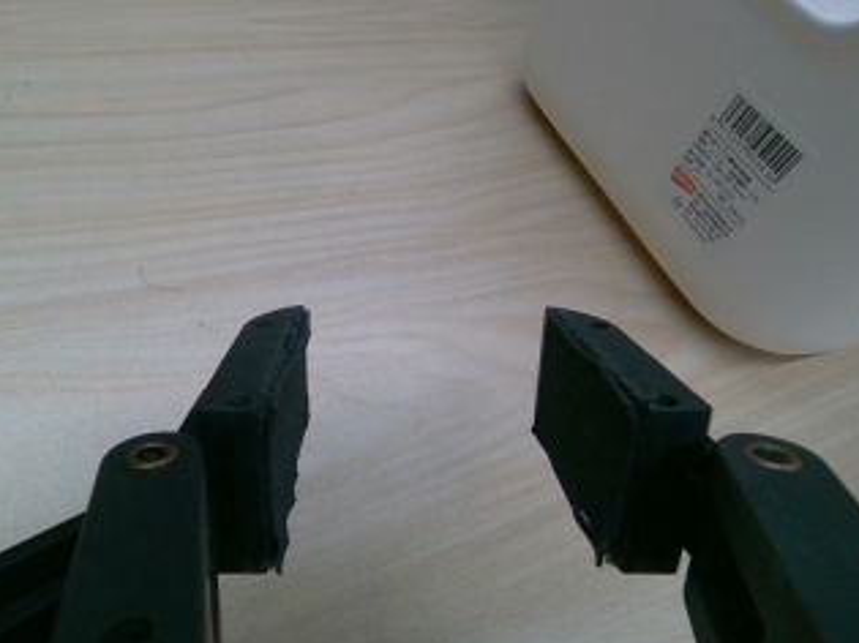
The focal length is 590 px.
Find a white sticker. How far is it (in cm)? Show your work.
Pixel: (740, 159)
Endpoints: (685, 217), (773, 124)
Apparent size = √((773 - 685)² + (217 - 124)²) = 128 px
Real size ≈ 3.3 cm
Distance from the camera = focal length × real size / apparent size = 590 × 3.3 / 128 = 15.2 cm
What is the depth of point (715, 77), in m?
0.154
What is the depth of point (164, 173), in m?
0.190
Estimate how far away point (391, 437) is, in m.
0.151
